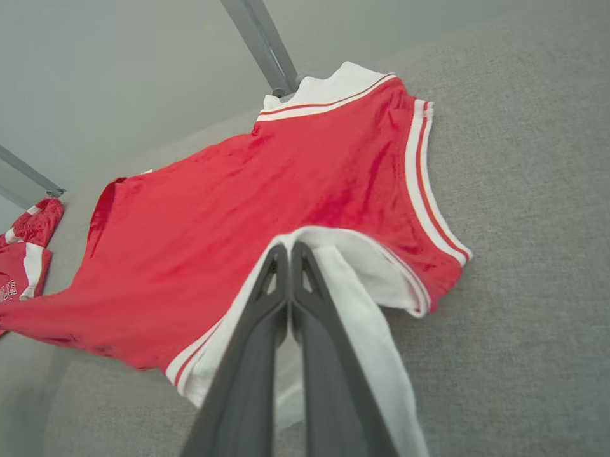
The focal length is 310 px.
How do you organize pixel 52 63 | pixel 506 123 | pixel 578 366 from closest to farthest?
pixel 578 366 < pixel 506 123 < pixel 52 63

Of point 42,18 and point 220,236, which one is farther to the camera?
point 42,18

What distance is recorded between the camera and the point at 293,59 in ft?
2.320

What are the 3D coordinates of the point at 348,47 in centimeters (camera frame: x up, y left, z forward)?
(38.8, -9.3, 67.5)

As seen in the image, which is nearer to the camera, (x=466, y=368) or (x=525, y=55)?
(x=466, y=368)

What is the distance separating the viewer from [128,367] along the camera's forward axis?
0.264 m

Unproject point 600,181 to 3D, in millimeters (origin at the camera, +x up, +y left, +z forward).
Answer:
(28, -175, 195)

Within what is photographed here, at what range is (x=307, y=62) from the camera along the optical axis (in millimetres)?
710

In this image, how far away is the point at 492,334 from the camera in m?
0.173

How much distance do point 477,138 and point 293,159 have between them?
0.515 feet

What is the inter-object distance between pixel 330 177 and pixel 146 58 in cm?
69.9

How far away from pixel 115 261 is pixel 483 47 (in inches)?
17.57

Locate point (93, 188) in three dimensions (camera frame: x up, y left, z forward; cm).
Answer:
(7.3, 38.7, 53.8)

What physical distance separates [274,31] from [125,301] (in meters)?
0.625

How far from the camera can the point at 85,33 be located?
664 mm

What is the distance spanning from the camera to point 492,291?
0.184 metres

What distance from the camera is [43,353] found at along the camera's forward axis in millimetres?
332

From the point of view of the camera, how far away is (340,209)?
0.248 metres

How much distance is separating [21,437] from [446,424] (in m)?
0.412

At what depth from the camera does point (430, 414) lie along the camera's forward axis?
166mm

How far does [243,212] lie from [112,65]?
2.338ft

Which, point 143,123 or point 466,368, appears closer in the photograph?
point 466,368

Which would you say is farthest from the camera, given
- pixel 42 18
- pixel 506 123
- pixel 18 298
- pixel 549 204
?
pixel 42 18
